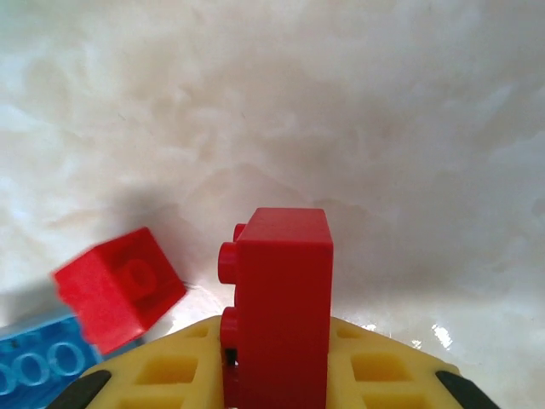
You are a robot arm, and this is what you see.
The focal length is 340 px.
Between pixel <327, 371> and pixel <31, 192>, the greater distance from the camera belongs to pixel <31, 192>.
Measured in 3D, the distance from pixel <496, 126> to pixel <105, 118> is 0.140 meters.
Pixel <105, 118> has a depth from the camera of 0.128 meters.
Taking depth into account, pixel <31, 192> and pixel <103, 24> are 0.074 meters apart.
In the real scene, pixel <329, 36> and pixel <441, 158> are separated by 0.056 meters, point to point.
